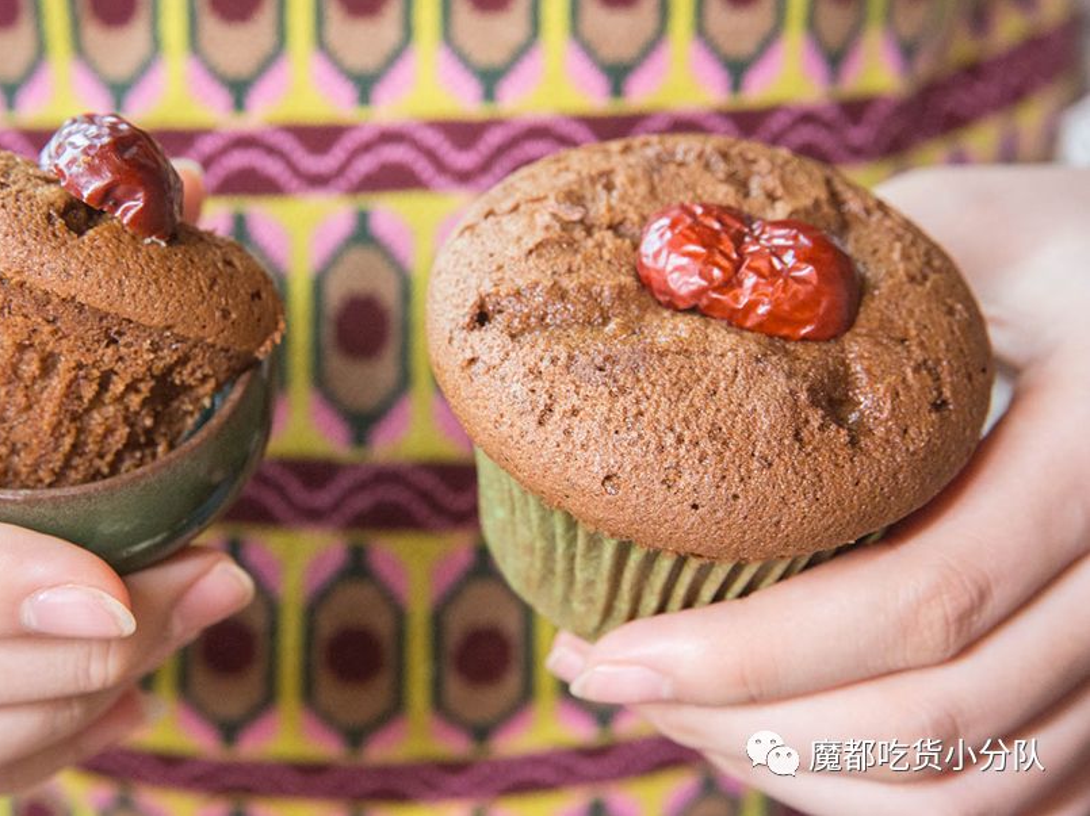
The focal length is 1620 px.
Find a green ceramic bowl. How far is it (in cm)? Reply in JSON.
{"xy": [68, 510], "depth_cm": 21.5}
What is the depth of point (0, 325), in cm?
21.7
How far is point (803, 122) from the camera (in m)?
0.286
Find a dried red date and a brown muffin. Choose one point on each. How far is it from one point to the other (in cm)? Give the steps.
Dried red date: at (749, 271), depth ≈ 22.6 cm
Brown muffin: at (698, 376), depth ≈ 21.9 cm
Difference across the image ≈ 1.7 cm
Depth difference = 22.6 - 21.9 = 0.7 cm
Straight-line distance = √(difference across the image² + depth difference²) = √(1.7² + 0.7²) = 1.8 cm
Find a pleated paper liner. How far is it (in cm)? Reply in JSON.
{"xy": [605, 563], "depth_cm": 23.7}
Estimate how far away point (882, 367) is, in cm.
22.4
